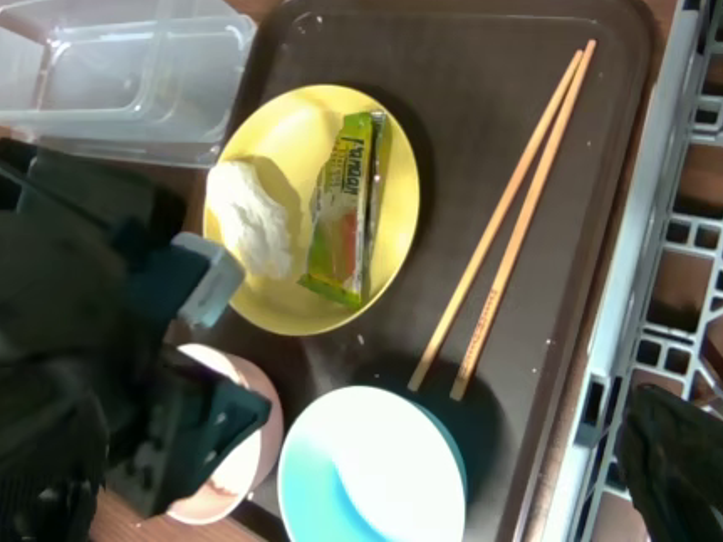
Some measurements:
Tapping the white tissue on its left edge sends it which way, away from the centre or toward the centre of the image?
toward the centre
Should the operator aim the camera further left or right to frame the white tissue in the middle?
left
